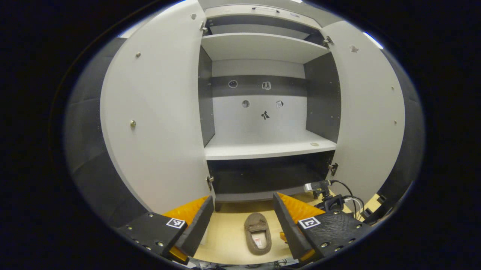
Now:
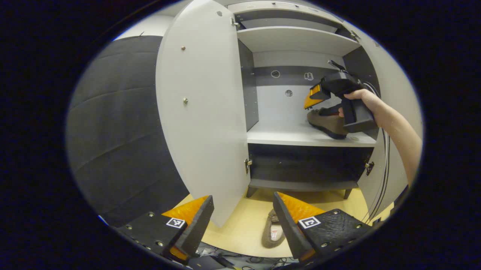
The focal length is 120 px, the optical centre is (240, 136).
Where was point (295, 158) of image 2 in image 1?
[256, 167]
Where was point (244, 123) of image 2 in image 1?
[200, 139]
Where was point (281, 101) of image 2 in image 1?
[237, 113]
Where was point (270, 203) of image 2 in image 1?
[241, 215]
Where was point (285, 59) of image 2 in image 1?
[245, 68]
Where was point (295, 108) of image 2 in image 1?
[252, 118]
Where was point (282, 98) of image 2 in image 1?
[238, 109]
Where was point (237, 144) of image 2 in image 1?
[196, 162]
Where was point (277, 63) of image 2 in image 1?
[236, 73]
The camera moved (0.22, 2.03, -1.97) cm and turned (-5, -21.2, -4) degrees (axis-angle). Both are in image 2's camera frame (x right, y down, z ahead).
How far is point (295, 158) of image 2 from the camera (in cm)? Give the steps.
Match in image 1: (256, 167)
Lens distortion: too large to triangulate
Depth by eye ≈ 54.9 cm
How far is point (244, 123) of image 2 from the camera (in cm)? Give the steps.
Match in image 1: (200, 139)
Lens distortion: small
Without the rotation = (200, 139) rotated by (5, 21.2, 4) degrees = (246, 127)
Disparity in y = 127 - 123 = 4 px, too small to triangulate
Depth by eye ≈ 34.4 cm
